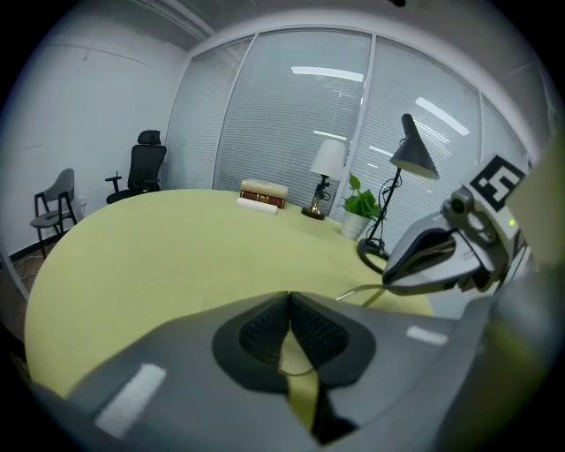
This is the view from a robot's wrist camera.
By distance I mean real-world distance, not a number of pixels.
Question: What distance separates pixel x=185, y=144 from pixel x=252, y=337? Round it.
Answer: 183 centimeters

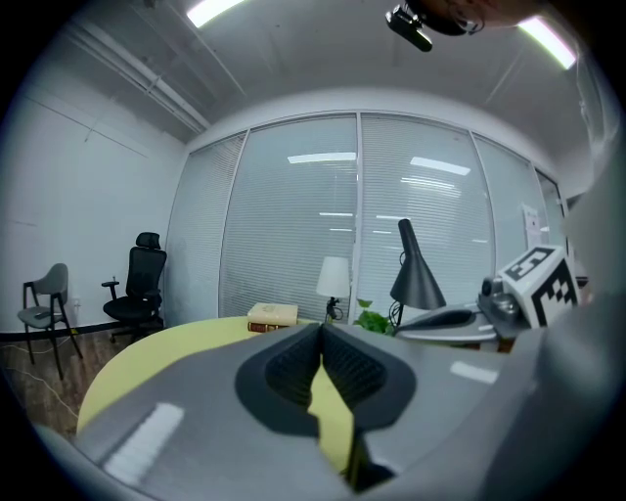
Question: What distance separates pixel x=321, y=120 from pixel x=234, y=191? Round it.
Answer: 103 centimeters

